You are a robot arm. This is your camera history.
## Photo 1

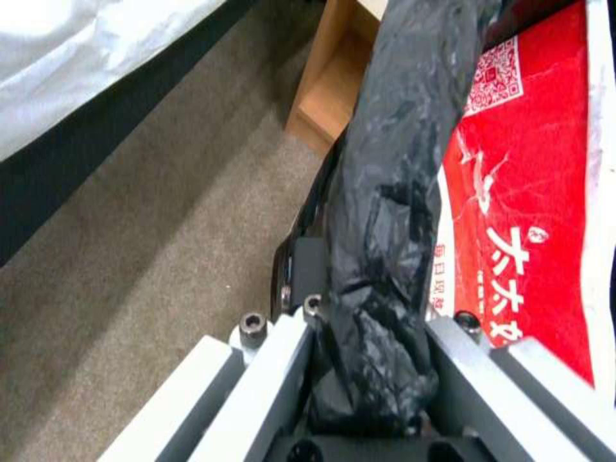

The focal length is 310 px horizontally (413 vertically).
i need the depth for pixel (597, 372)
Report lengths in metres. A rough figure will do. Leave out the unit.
0.13
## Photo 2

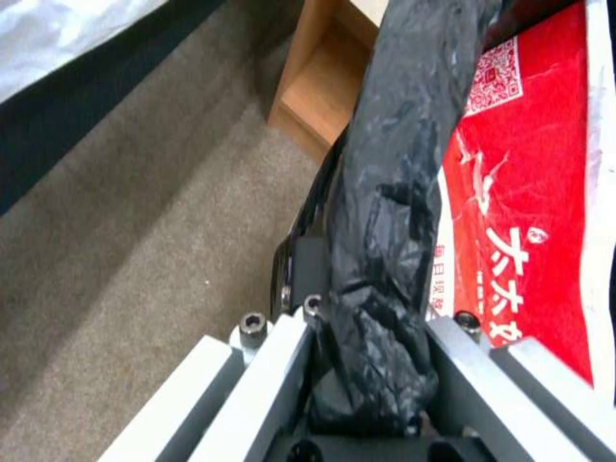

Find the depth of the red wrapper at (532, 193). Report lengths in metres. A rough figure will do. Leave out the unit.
0.15
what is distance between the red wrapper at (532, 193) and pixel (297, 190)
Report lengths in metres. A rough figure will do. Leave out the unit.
0.53
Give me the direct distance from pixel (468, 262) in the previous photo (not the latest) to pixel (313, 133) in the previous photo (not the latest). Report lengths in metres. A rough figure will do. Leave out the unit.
0.55
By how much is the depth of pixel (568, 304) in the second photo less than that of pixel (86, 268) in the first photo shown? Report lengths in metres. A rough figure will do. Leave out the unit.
0.34
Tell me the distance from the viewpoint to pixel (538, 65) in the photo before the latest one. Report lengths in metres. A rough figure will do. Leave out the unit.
0.15
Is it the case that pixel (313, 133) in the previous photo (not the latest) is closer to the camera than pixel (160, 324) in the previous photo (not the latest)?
No
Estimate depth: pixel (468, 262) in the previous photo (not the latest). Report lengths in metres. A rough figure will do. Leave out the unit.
0.17
